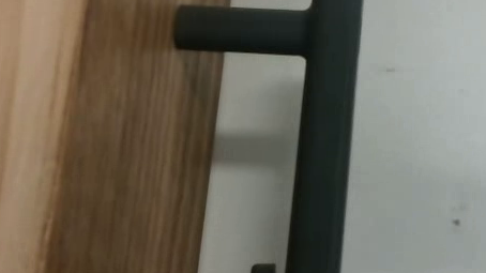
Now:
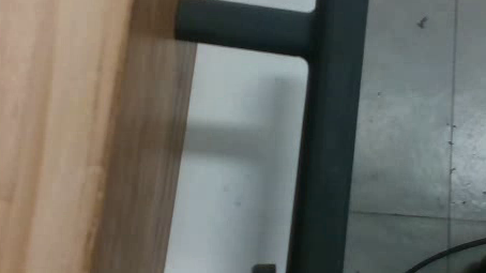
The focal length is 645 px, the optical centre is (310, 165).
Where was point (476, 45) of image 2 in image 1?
out of view
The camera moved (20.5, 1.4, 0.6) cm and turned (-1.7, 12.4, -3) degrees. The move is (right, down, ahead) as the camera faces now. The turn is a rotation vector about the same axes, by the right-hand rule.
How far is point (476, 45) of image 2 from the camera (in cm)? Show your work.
Same point in image 1: out of view, so can't triangulate
Estimated depth ≈ 28.6 cm
